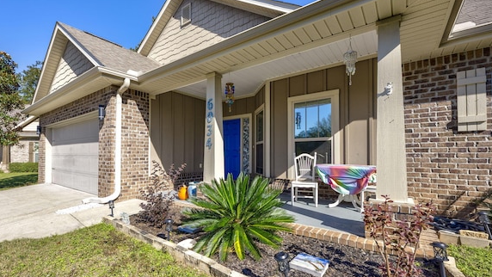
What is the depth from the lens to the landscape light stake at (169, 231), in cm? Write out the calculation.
Edge pixels: (169, 218), (169, 240)
Physical size parallel to the image plane ~ 30.0 cm
Size in pixels = 240 - 218 = 22 px
Focal length ~ 230 px
Distance = focal length * physical size / size in pixels = 230 * 30.0 / 22 = 313.6 cm
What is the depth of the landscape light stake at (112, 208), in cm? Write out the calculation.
Edge pixels: (112, 200), (111, 217)
Physical size parallel to the image plane ~ 30.1 cm
Size in pixels = sqrt((112 - 111)**2 + (217 - 200)**2) = 17 px
Distance = focal length * physical size / size in pixels = 230 * 30.1 / 17 = 407.2 cm
